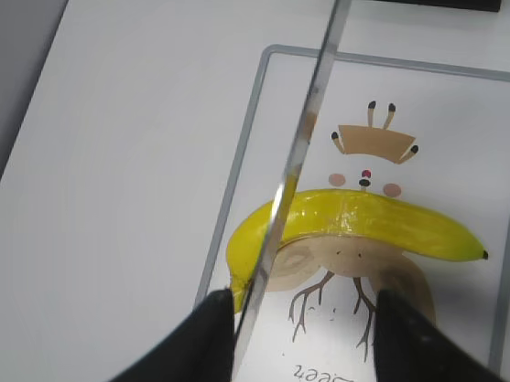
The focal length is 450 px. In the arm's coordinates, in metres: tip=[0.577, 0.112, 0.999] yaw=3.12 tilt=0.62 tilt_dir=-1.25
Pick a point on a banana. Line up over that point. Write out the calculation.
Banana: at (348, 213)
Spot straight below the gripper: (368, 314)
Error right in the picture ≈ -0.009 m
Error up in the picture ≈ 0.068 m
Picture right, in the arm's axes = (cos(yaw), sin(yaw)) = (cos(3.12), sin(3.12)) = (-1.000, 0.022)
Picture up, in the arm's axes = (-sin(yaw), cos(yaw)) = (-0.022, -1.000)
Move = error right * picture right + error up * picture up = -0.009 * (-1.000, 0.022) + 0.068 * (-0.022, -1.000) = (0.008, -0.068) m
Target = tip + move = (0.577, 0.112) + (0.008, -0.068) = (0.585, 0.044) m
Distance to move = sqrt(0.008^2 + (-0.068)^2) = 0.068 m
Lined up before the move (within 0.02 m)? 0.068 >= 0.02, so no
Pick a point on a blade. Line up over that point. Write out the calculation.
Blade: at (287, 188)
Spot straight below the gripper: (368, 314)
Error right in the picture ≈ -0.060 m
Error up in the picture ≈ 0.095 m
Picture right, in the arm's axes = (cos(yaw), sin(yaw)) = (cos(3.12), sin(3.12)) = (-1.000, 0.022)
Picture up, in the arm's axes = (-sin(yaw), cos(yaw)) = (-0.022, -1.000)
Move = error right * picture right + error up * picture up = -0.060 * (-1.000, 0.022) + 0.095 * (-0.022, -1.000) = (0.058, -0.096) m
Target = tip + move = (0.577, 0.112) + (0.058, -0.096) = (0.635, 0.016) m
Distance to move = sqrt(0.058^2 + (-0.096)^2) = 0.112 m
Lined up before the move (within 0.02 m)? 0.112 >= 0.02, so no
